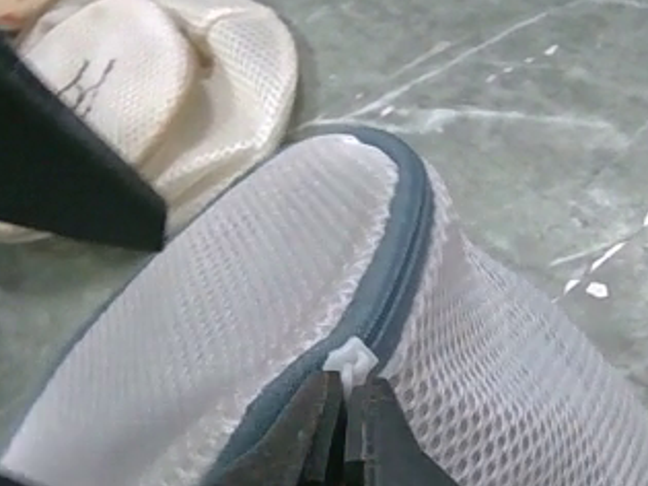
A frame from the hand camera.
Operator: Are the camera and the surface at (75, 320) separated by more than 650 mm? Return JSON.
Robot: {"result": false}
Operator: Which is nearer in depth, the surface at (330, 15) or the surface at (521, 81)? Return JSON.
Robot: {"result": "surface at (521, 81)"}
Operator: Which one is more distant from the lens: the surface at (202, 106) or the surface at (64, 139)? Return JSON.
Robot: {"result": "surface at (202, 106)"}
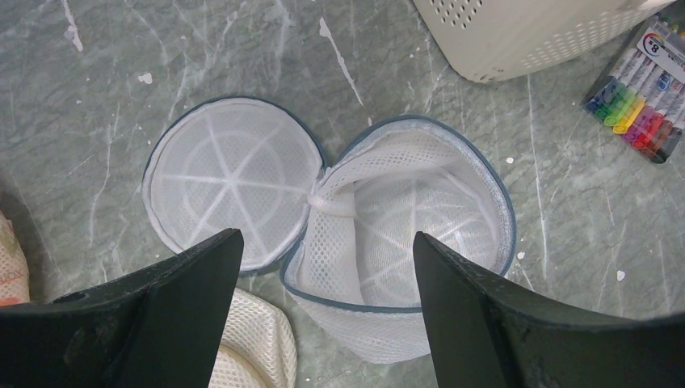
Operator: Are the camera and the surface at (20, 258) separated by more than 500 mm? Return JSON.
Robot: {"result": false}
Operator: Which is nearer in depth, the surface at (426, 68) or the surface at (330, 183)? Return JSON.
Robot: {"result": "surface at (330, 183)"}
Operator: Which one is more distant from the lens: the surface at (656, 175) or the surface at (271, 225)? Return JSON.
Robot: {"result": "surface at (656, 175)"}
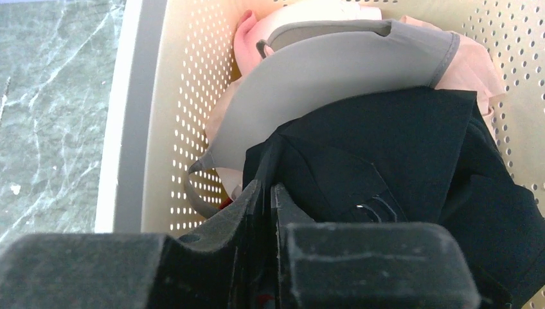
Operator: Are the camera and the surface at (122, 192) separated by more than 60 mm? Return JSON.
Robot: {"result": true}
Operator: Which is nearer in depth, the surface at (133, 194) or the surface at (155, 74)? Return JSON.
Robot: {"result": "surface at (133, 194)"}
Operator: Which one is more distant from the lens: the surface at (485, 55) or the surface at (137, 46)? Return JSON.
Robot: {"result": "surface at (485, 55)"}
